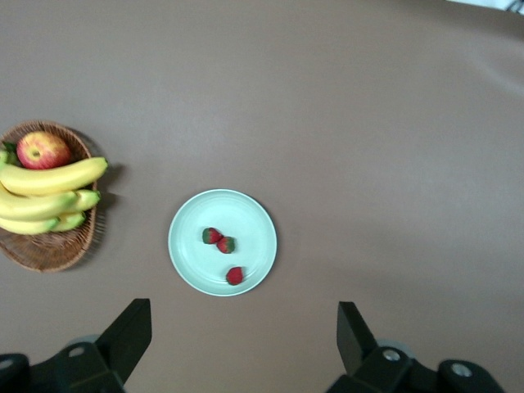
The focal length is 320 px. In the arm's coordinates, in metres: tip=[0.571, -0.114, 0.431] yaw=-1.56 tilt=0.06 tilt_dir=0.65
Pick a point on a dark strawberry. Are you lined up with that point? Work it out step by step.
Dark strawberry: at (211, 235)
Where the gripper would land: (268, 225)
Offset right in the image ≈ -0.102 m
Offset up in the image ≈ -0.016 m
Image right, in the arm's axes = (cos(yaw), sin(yaw)) = (cos(-1.56), sin(-1.56)) = (0.011, -1.000)
Image up, in the arm's axes = (-sin(yaw), cos(yaw)) = (1.000, 0.011)
Move = offset right × image right + offset up × image up = -0.102 × (0.011, -1.000) + (-0.016) × (1.000, 0.011) = (-0.017, 0.102) m
Goal = tip + move = (0.571, -0.114) + (-0.017, 0.102) = (0.554, -0.012) m
Length of the move = √((-0.017)² + 0.102²) = 0.103 m
Lined up (within 0.02 m)? 0.103 ≥ 0.02, so no
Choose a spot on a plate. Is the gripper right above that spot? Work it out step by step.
Plate: at (228, 210)
Where the gripper would land: (268, 225)
Offset right in the image ≈ -0.076 m
Offset up in the image ≈ 0.027 m
Image right, in the arm's axes = (cos(yaw), sin(yaw)) = (cos(-1.56), sin(-1.56)) = (0.011, -1.000)
Image up, in the arm's axes = (-sin(yaw), cos(yaw)) = (1.000, 0.011)
Move = offset right × image right + offset up × image up = -0.076 × (0.011, -1.000) + 0.027 × (1.000, 0.011) = (0.026, 0.076) m
Goal = tip + move = (0.571, -0.114) + (0.026, 0.076) = (0.597, -0.038) m
Length of the move = √(0.026² + 0.076²) = 0.080 m
Lined up (within 0.02 m)? 0.080 ≥ 0.02, so no
